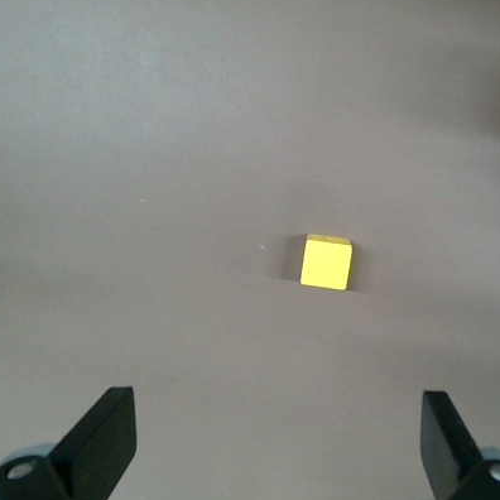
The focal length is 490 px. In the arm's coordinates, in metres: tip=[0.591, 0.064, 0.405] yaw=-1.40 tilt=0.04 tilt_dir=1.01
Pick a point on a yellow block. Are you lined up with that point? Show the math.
Yellow block: pixel (327, 255)
Going straight down, the gripper lands at: (310, 250)
Error right in the image ~ 0.018 m
Error up in the image ~ -0.006 m
Image right, in the arm's axes = (cos(yaw), sin(yaw)) = (cos(-1.40), sin(-1.40)) = (0.170, -0.985)
Image up, in the arm's axes = (-sin(yaw), cos(yaw)) = (0.985, 0.170)
Move = error right * image right + error up * image up = 0.018 * (0.170, -0.985) + (-0.006) * (0.985, 0.170) = (-0.003, -0.019) m
New position = tip + move = (0.591, 0.064) + (-0.003, -0.019) = (0.588, 0.045) m
Distance to move = sqrt((-0.003)**2 + (-0.019)**2) = 0.019 m
Lined up (within 0.02 m)? 0.019 < 0.02, so yes
